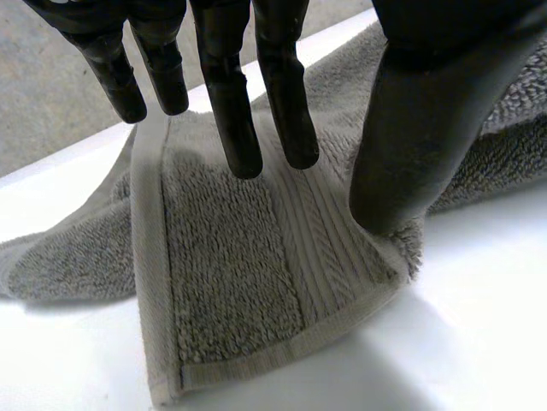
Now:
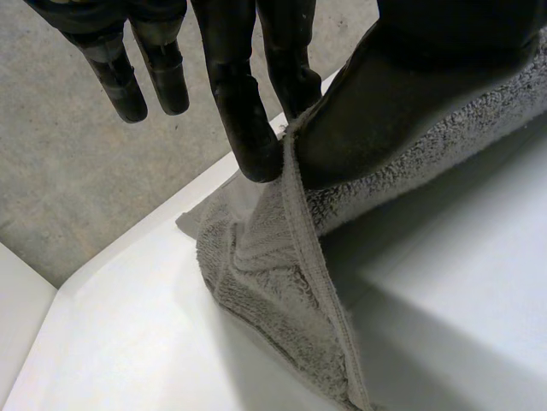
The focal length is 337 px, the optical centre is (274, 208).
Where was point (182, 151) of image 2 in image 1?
[88, 99]
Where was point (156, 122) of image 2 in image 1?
[62, 61]
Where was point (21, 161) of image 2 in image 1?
out of view
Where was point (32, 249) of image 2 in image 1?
out of view
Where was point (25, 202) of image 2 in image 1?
out of view
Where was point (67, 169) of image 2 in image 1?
out of view
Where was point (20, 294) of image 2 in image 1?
out of view
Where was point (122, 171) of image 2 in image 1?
[12, 107]
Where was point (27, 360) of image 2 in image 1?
out of view
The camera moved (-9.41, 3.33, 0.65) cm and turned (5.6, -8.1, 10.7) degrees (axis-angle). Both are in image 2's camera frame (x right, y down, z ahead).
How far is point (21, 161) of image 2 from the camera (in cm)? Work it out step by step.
Match in image 1: out of view, so can't triangulate
Depth by eye ~ 56.3 cm
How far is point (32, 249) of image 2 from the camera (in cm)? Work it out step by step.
Match in image 1: out of view, so can't triangulate
Depth by eye ~ 59.8 cm
